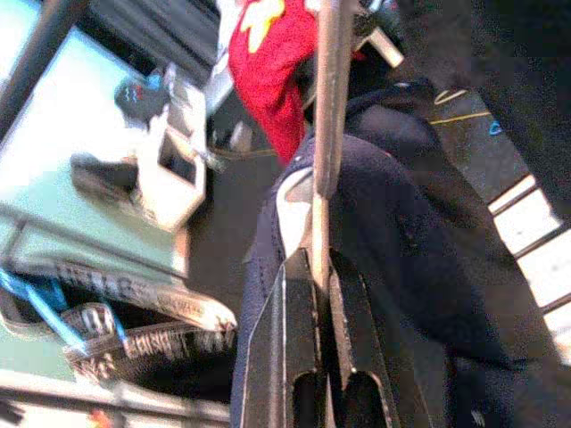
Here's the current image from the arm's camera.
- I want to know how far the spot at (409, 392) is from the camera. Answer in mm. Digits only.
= 62
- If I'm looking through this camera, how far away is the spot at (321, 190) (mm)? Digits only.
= 93
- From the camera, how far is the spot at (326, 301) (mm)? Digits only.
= 82
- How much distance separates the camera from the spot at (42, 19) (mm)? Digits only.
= 210
